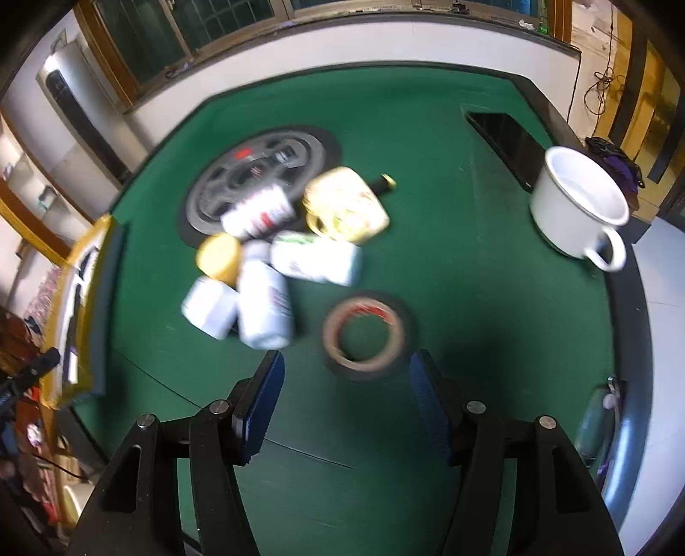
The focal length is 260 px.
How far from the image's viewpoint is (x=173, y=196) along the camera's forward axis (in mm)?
318

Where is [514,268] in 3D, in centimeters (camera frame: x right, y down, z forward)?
(13.5, -1.7, 17.8)

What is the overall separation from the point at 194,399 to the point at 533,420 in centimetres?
25.5

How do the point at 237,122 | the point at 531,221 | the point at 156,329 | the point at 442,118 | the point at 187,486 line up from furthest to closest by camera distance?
the point at 237,122, the point at 442,118, the point at 156,329, the point at 531,221, the point at 187,486

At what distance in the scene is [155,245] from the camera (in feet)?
0.90

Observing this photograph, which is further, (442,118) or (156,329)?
(442,118)

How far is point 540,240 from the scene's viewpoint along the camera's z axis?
0.600 feet

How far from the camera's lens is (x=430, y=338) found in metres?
0.17

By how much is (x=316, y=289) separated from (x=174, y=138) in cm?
59.8

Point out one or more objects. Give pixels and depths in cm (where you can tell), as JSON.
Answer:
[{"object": "grey round disc", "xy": [256, 170], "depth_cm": 29.1}, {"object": "green table", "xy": [450, 213], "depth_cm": 21.1}, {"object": "white enamel mug", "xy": [577, 205]}, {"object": "flat black slab", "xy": [505, 137], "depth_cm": 23.7}, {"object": "cream-yellow cup", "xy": [346, 205], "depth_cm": 19.6}, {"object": "yellow-capped jar", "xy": [218, 254], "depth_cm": 19.8}]

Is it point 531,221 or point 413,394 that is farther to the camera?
point 531,221

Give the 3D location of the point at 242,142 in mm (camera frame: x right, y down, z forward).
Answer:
(-160, -230, 341)

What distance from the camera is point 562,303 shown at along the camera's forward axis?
6.16 inches

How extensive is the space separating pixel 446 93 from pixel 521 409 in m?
0.45

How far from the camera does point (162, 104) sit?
3.483ft

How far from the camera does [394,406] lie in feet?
0.51

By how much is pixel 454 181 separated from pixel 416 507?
27.5cm

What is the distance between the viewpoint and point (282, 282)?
0.612 ft
